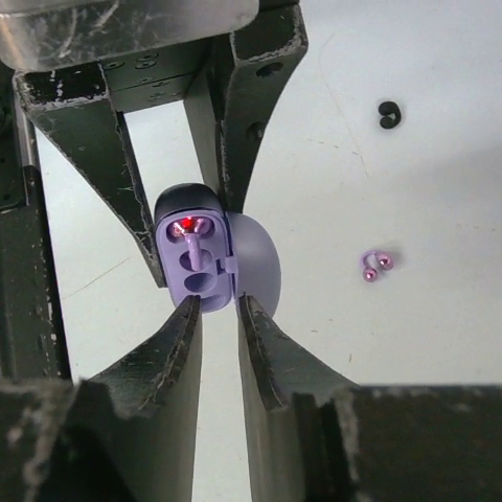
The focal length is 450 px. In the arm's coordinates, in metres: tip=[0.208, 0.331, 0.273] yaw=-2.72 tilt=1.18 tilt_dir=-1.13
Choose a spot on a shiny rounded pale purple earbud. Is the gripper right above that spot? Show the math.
Shiny rounded pale purple earbud: at (382, 260)
Where the gripper would land: (235, 357)
Gap right in the picture ≈ 0.133 m
Gap up in the picture ≈ 0.083 m
Picture right, in the arm's axes = (cos(yaw), sin(yaw)) = (cos(-2.72), sin(-2.72)) = (-0.912, -0.409)
Picture up, in the arm's axes = (-sin(yaw), cos(yaw)) = (0.409, -0.912)
Move = gap right × picture right + gap up × picture up = 0.133 × (-0.912, -0.409) + 0.083 × (0.409, -0.912) = (-0.087, -0.130) m
Goal = tip + move = (0.208, 0.331) + (-0.087, -0.130) = (0.121, 0.201) m
Distance to move = √((-0.087)² + (-0.130)²) = 0.156 m
Lined up (within 0.02 m)? 0.156 ≥ 0.02, so no
